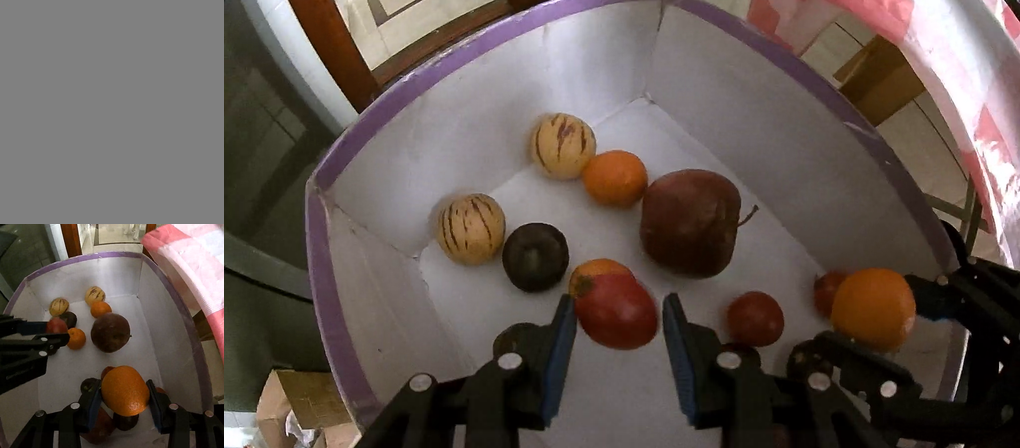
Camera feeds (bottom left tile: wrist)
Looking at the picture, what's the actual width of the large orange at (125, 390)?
37 millimetres.
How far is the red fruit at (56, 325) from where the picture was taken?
136 millimetres.
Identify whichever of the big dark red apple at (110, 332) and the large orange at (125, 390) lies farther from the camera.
The big dark red apple.
